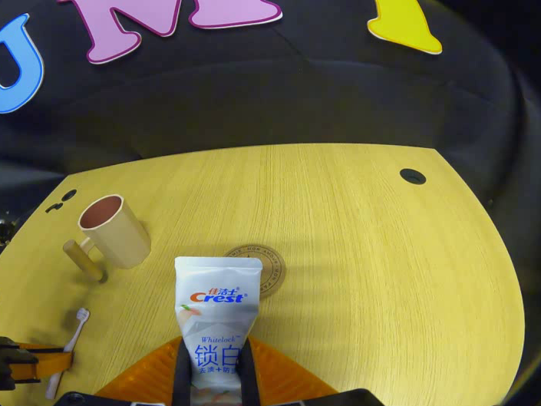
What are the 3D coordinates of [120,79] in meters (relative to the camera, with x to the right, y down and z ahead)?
(-0.299, -0.327, 0.405)

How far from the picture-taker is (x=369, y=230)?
0.368 meters

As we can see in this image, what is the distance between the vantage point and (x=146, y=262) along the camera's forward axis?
0.343 m

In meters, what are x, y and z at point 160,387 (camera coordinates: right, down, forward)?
(-0.040, 0.086, 0.066)

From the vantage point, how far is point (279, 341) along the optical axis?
23.7 cm

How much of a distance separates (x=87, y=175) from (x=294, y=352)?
0.796m

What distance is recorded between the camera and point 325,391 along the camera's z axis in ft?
0.235

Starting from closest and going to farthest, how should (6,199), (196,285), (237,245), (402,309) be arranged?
(196,285) < (402,309) < (237,245) < (6,199)

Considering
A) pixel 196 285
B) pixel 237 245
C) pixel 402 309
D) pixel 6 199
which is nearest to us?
pixel 196 285

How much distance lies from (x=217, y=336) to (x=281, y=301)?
18.7 cm

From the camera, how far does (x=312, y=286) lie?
297 millimetres

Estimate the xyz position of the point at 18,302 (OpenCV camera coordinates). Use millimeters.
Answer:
(-499, 216, 255)

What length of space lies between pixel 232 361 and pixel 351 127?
565 mm

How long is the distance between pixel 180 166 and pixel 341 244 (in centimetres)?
44.1

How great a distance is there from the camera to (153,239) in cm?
38.5

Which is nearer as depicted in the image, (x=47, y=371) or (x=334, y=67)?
(x=47, y=371)

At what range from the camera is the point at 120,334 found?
0.237 m

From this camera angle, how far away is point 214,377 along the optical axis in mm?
93

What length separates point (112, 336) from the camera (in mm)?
233

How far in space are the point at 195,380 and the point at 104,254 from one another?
0.323 metres

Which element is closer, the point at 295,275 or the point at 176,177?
the point at 295,275

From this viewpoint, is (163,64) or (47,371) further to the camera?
(163,64)

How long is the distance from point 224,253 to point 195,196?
0.180 metres
